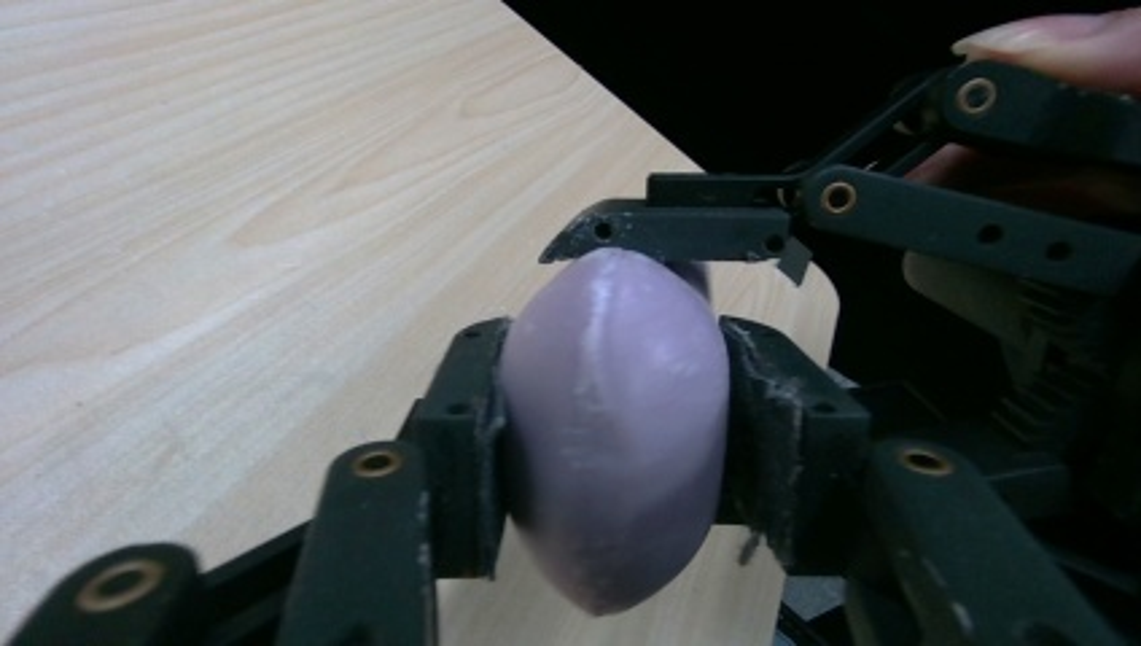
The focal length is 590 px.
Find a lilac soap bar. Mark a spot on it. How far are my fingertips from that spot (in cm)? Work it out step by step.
Where the fingertips would meet: at (620, 362), depth ≈ 11.4 cm
Lilac soap bar: at (614, 362), depth ≈ 7.3 cm
Forward = object depth − fingertip depth = 7.3 − 11.4 = -4.1 cm
Right of the fingertips ≈ -0.4 cm
Down from the fingertips ≈ -0.3 cm
Total distance = √(forward² + right² + down²) = √((-4.1)² + (-0.4)² + (-0.3)²) = 4.1 cm
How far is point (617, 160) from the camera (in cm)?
37.3
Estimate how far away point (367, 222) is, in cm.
25.1
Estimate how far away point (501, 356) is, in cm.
8.9
